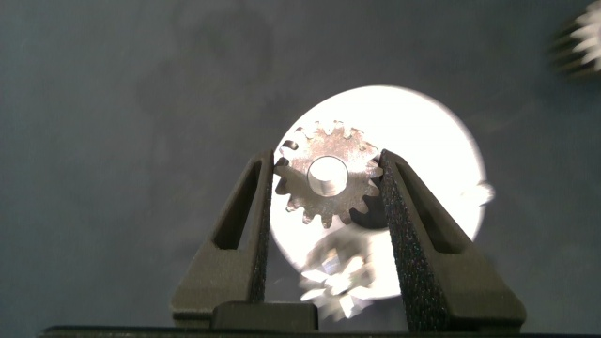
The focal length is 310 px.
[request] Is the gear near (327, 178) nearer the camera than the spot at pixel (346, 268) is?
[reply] yes
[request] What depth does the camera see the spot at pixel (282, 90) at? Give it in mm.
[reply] 206 millimeters
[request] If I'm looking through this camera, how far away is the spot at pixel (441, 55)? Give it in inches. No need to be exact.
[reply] 8 inches
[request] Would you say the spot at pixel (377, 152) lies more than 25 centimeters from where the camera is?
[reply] no
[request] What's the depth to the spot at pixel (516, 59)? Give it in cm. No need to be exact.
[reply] 20 centimeters
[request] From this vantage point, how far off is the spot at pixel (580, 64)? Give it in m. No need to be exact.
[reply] 0.19 meters
